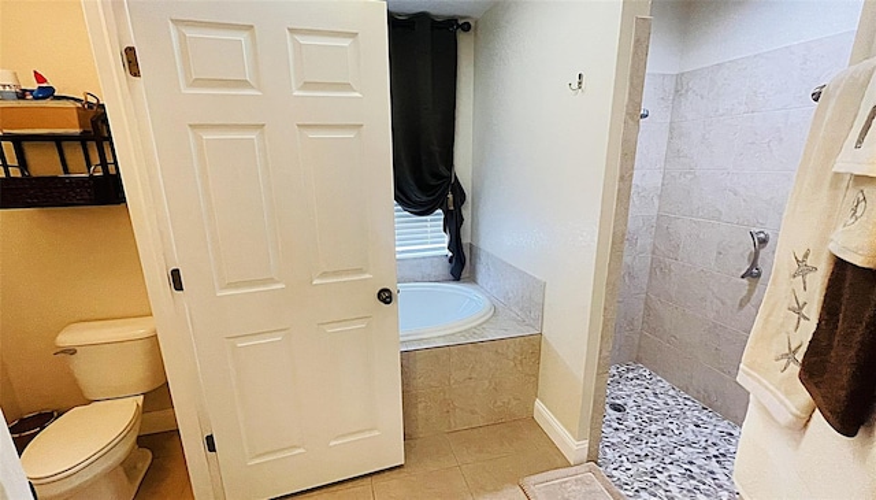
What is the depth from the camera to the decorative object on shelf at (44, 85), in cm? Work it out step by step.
Edges: (35, 69), (35, 99)
True size parallel to the image plane ~ 11.3 cm
Apparent size = 99 - 69 = 30 px
Focal length ~ 390 px
Distance = focal length * true size / apparent size = 390 * 11.3 / 30 = 146.9 cm
